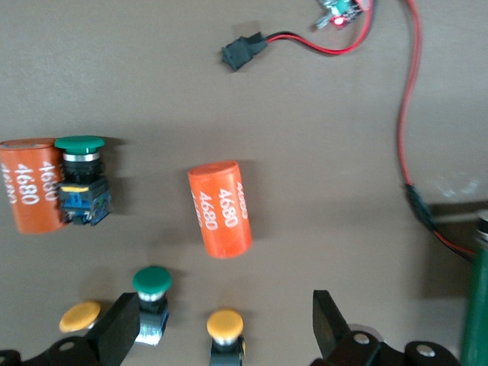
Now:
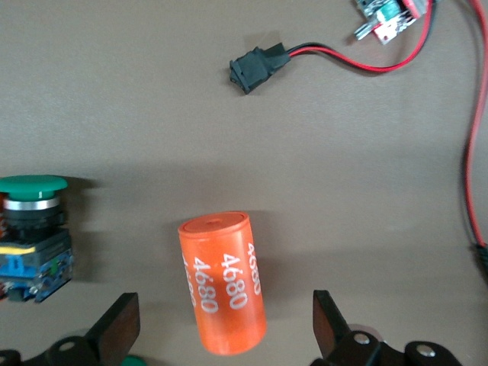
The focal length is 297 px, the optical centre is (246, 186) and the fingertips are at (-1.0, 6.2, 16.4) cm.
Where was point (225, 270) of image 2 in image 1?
[221, 200]
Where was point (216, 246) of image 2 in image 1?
[214, 184]
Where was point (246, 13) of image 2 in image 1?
[233, 7]
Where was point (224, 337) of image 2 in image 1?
[222, 246]
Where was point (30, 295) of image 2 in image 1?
[86, 220]
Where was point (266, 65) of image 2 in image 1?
[249, 51]
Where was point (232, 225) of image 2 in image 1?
[226, 169]
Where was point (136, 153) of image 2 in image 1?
[153, 118]
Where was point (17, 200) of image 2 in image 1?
[72, 154]
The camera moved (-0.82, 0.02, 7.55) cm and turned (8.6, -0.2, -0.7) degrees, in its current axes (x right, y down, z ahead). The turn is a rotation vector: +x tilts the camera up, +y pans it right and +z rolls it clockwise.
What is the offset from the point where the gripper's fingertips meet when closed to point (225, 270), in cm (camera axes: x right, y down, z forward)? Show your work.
Match in image 1: (221, 200)
Lens distortion: small
With the camera's turn undone = (221, 200) rotated by (-8.6, 0.2, 0.7) degrees = (221, 245)
Disparity in y = 245 - 270 = -25 px
Pixels from centre = 245 - 186 = 59 px
Depth = (focal length × move down - pixels from centre × move ahead) / disparity = (297 × 0.02 - 59 × 7.55) / (-25) = (5.94 - 445.45) / (-25) = -439.51 / (-25) = 17.6 cm
Right of the camera = (x - centre x) × depth / focal length = (225 - 246) × 17.6 / 297 = -1.2 cm
Down from the camera = (y - centre y) × depth / focal length = (270 - 186) × 17.6 / 297 = 5.0 cm
From the fingertips = (right, down, depth) - fingertips = (-1.2, 5.0, 17.6) - (-1.0, 6.2, 16.4) = (-0.2, -1.2, 1.2) cm
Between the fingers? maybe
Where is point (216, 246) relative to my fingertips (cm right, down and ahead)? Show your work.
Match in image 1: (214, 184)
Lens distortion: small
With the camera's turn undone = (214, 184) rotated by (-8.6, 0.2, 0.7) degrees = (214, 228)
Disparity in y = 228 - 246 = -18 px
Pixels from centre = 228 - 186 = 42 px
Depth = (focal length × move down - pixels from centre × move ahead) / disparity = (297 × 0.02 - 42 × 7.55) / (-18) = (5.94 - 317.1) / (-18) = -311.16 / (-18) = 17.3 cm
Right of the camera = (x - centre x) × depth / focal length = (216 - 246) × 17.3 / 297 = -1.7 cm
Down from the camera = (y - centre y) × depth / focal length = (246 - 186) × 17.3 / 297 = 3.5 cm
From the fingertips = (right, down, depth) - fingertips = (-1.7, 3.5, 17.3) - (-1.0, 6.2, 16.4) = (-0.7, -2.7, 0.9) cm
Between the fingers? no
